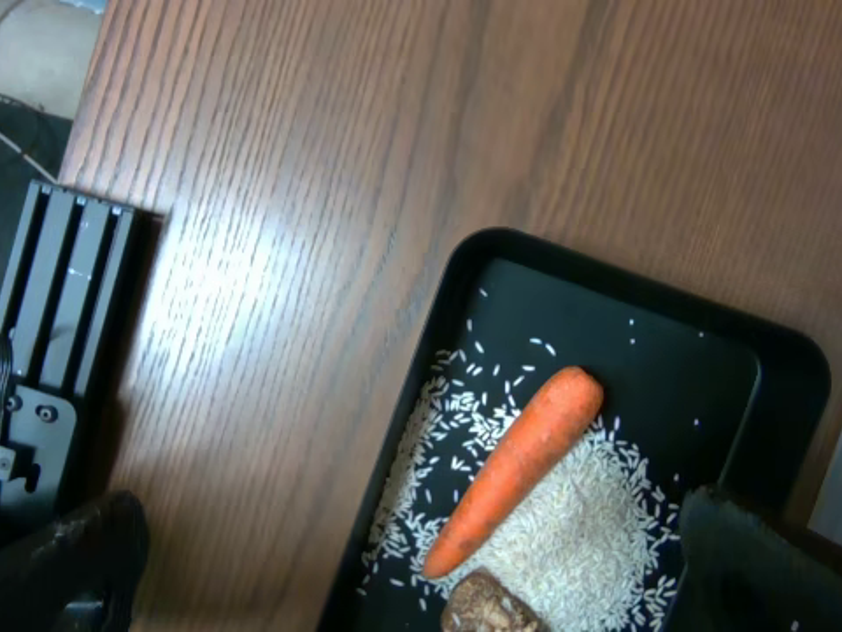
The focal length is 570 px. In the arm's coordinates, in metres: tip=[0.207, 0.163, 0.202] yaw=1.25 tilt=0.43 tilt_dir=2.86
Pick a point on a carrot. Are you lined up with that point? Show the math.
Carrot: pixel (541, 438)
Where the gripper would land: (419, 372)
Error right in the image ≈ 0.059 m
Error up in the image ≈ -0.030 m
Image right, in the arm's axes = (cos(yaw), sin(yaw)) = (cos(1.25), sin(1.25)) = (0.315, 0.949)
Image up, in the arm's axes = (-sin(yaw), cos(yaw)) = (-0.949, 0.315)
Move = error right × image right + error up × image up = 0.059 × (0.315, 0.949) + (-0.030) × (-0.949, 0.315) = (0.047, 0.047) m
Target = tip + move = (0.207, 0.163) + (0.047, 0.047) = (0.254, 0.210) m
Distance to move = √(0.047² + 0.047²) = 0.066 m
Lined up (within 0.02 m)? 0.066 ≥ 0.02, so no
